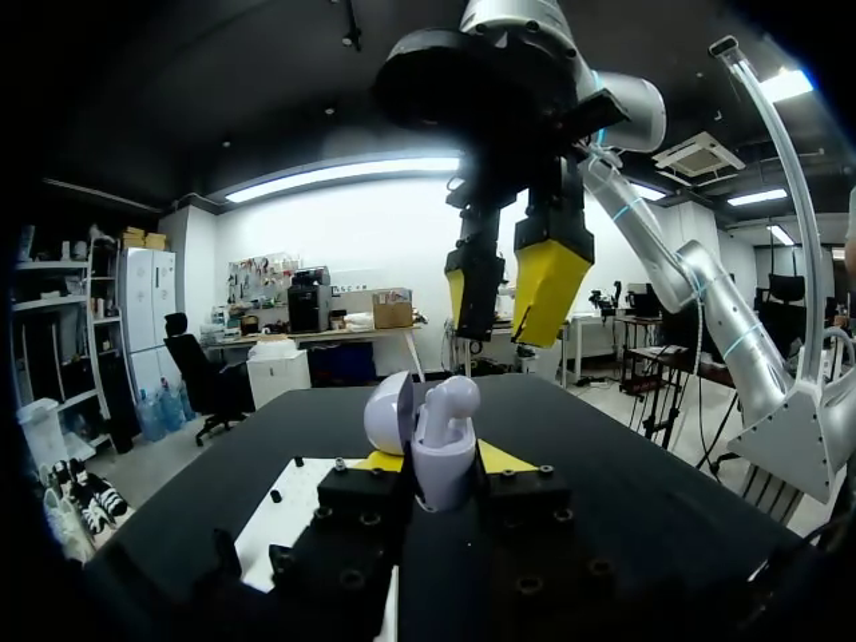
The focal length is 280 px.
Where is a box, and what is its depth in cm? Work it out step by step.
Location: (391, 304)
Edges: (373, 310), (411, 307)
Apparent size = √((411 - 373)² + (310 - 307)²) = 38 px
Actual size ≈ 34.0 cm
Depth = focal length × actual size / apparent size = 280 × 34.0 / 38 = 250.5 cm
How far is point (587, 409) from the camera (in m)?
0.464
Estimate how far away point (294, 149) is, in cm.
236.9
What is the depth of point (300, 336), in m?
2.441
